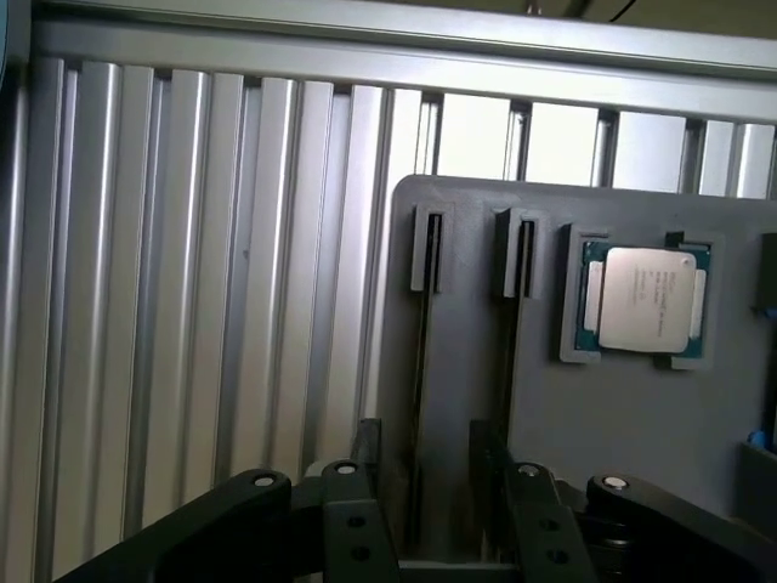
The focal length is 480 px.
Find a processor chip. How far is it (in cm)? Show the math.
Pixel: (646, 316)
Edges: (646, 351), (654, 249)
Span in the image = √((654 - 646)² + (351 - 249)²) = 102 px
True span ≈ 4.2 cm
Depth = focal length × true span / span in the image = 480 × 4.2 / 102 = 19.8 cm
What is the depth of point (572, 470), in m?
0.208
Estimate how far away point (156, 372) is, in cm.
21.5
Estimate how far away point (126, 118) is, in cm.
21.1
